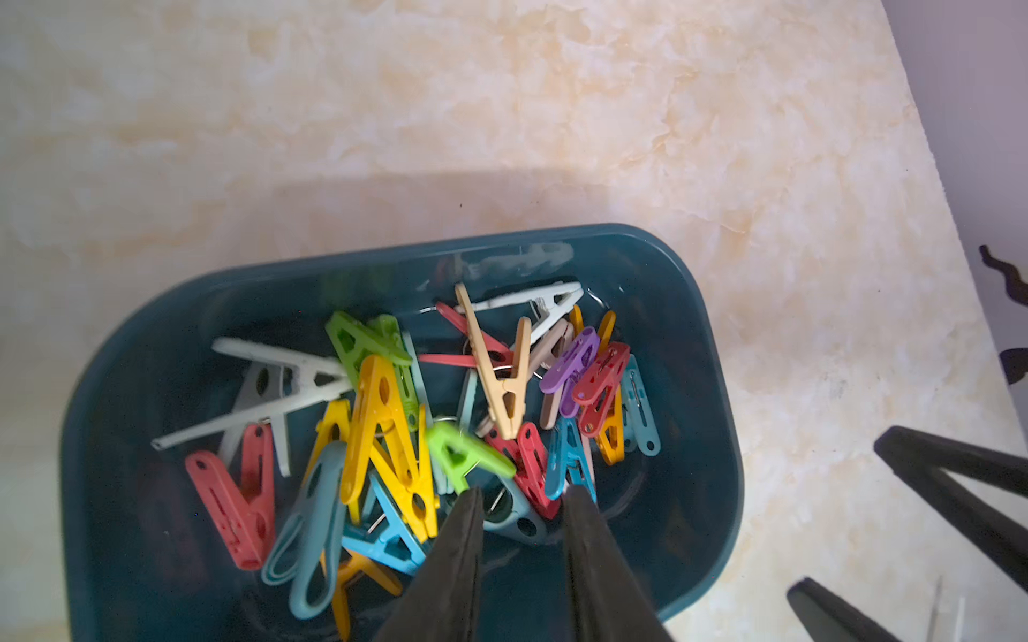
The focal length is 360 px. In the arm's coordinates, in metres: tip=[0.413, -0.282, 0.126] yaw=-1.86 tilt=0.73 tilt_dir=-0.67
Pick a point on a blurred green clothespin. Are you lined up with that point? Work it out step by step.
Blurred green clothespin: at (465, 455)
Where the gripper would land if lowered vertically: (460, 455)
Offset right in the image ≈ 0.002 m
Offset up in the image ≈ 0.000 m
Image right, in the arm's axes = (cos(yaw), sin(yaw)) = (cos(-1.86), sin(-1.86)) = (-0.285, -0.958)
Image up, in the arm's axes = (-sin(yaw), cos(yaw)) = (0.958, -0.285)
Move = offset right × image right + offset up × image up = 0.002 × (-0.285, -0.958) + 0.000 × (0.958, -0.285) = (-0.001, -0.002) m
Goal = tip + move = (0.413, -0.282) + (-0.001, -0.002) = (0.412, -0.284) m
Length of the move = √((-0.001)² + (-0.002)²) = 0.002 m
Lined up (within 0.02 m)? 0.002 < 0.02, so yes
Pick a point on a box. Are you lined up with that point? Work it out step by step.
Box: at (684, 388)
Where the gripper would land if lowered vertically: (460, 455)
Offset right in the image ≈ 0.126 m
Offset up in the image ≈ 0.029 m
Image right, in the arm's axes = (cos(yaw), sin(yaw)) = (cos(-1.86), sin(-1.86)) = (-0.285, -0.958)
Image up, in the arm's axes = (-sin(yaw), cos(yaw)) = (0.958, -0.285)
Move = offset right × image right + offset up × image up = 0.126 × (-0.285, -0.958) + 0.029 × (0.958, -0.285) = (-0.008, -0.129) m
Goal = tip + move = (0.413, -0.282) + (-0.008, -0.129) = (0.405, -0.411) m
Length of the move = √((-0.008)² + (-0.129)²) = 0.129 m
Lined up (within 0.02 m)? 0.129 ≥ 0.02, so no
